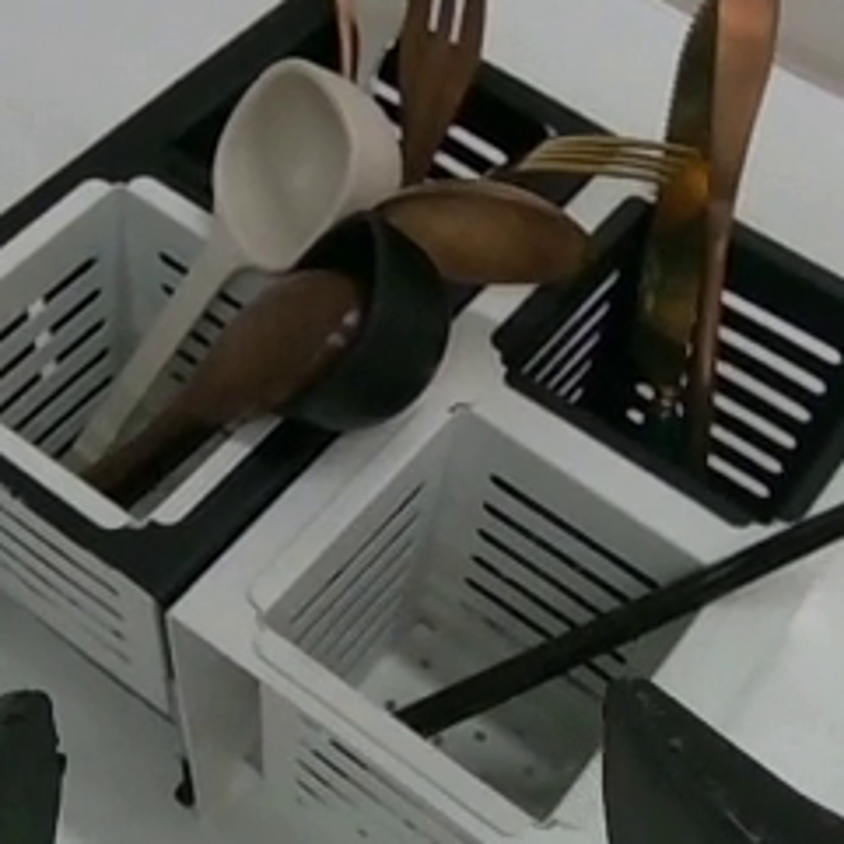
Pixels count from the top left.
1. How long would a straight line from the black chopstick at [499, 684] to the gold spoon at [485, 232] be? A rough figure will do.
approximately 4 inches
